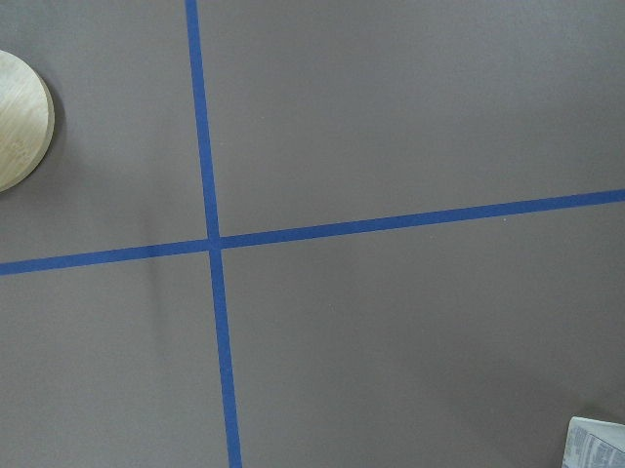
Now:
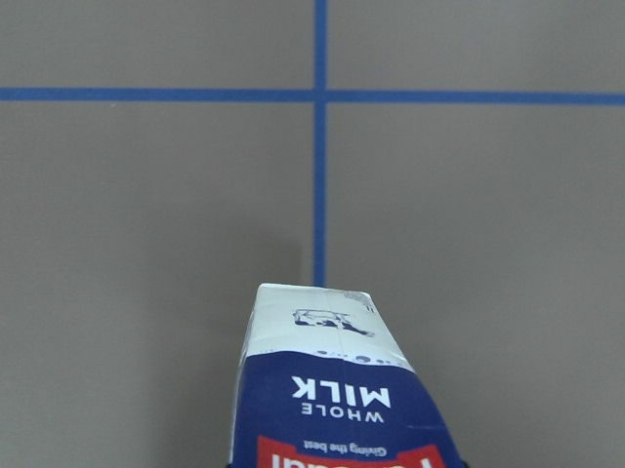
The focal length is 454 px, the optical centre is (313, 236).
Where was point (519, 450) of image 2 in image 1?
out of view
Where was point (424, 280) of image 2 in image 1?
out of view
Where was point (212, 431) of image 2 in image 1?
out of view
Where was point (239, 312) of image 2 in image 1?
out of view
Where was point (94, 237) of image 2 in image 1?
[503, 344]
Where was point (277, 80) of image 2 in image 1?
out of view
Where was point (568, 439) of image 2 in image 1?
out of view
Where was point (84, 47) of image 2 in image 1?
[471, 169]
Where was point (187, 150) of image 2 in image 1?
[578, 250]
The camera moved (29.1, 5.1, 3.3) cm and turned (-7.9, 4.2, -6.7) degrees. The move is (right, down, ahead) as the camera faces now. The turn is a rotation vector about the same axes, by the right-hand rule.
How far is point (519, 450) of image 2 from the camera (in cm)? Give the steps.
Same point in image 1: out of view, so can't triangulate
Depth ~ 39.0 cm
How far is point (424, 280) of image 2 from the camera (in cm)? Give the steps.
Same point in image 1: out of view, so can't triangulate
Depth ~ 37.6 cm
